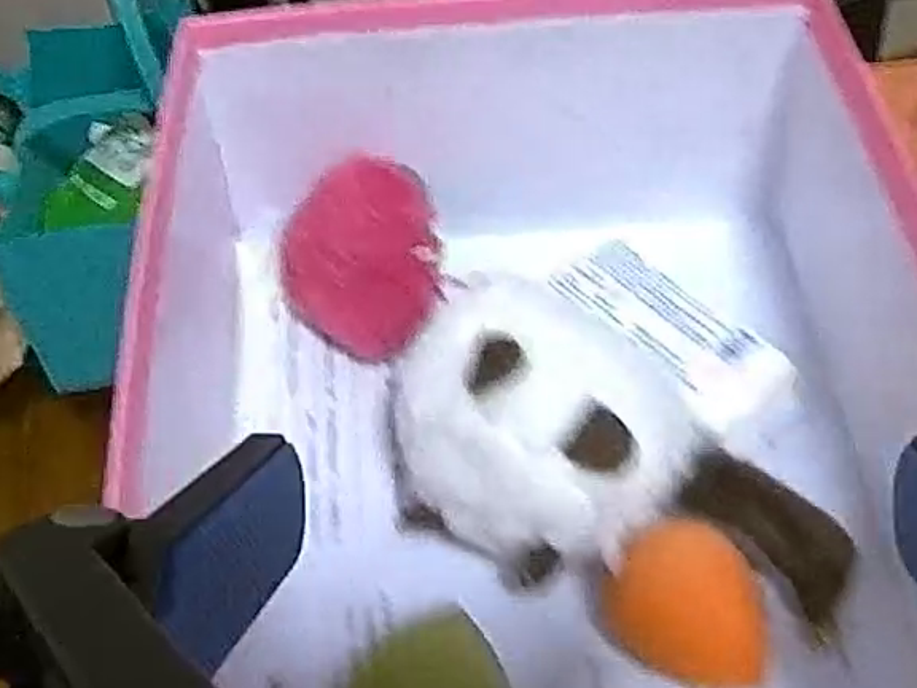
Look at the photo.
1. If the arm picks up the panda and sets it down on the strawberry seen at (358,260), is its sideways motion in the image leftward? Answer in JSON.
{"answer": "yes"}
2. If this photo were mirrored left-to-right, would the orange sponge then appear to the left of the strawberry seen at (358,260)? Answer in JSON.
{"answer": "yes"}
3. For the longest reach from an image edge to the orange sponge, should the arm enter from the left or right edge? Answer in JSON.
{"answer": "left"}
